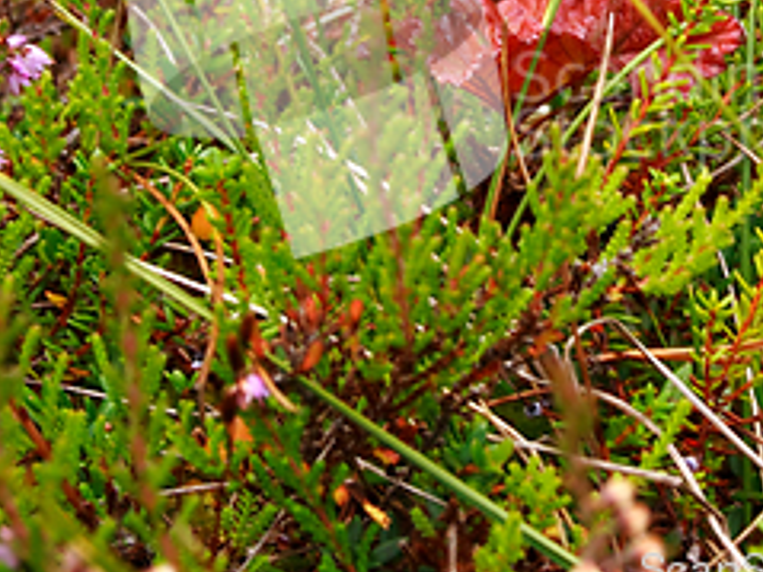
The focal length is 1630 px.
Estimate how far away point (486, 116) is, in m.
0.286
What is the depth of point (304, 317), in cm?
24.2
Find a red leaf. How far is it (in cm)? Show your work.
Position in the image: (576, 36)
Edge pixels: (432, 59), (735, 20)
Apparent size = sqrt((735 - 432)^2 + (59 - 20)^2) = 305 px
Actual size ≈ 5.3 cm
Distance = focal length * actual size / apparent size = 1630 * 5.3 / 305 = 28.3 cm
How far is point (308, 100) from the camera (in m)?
0.288
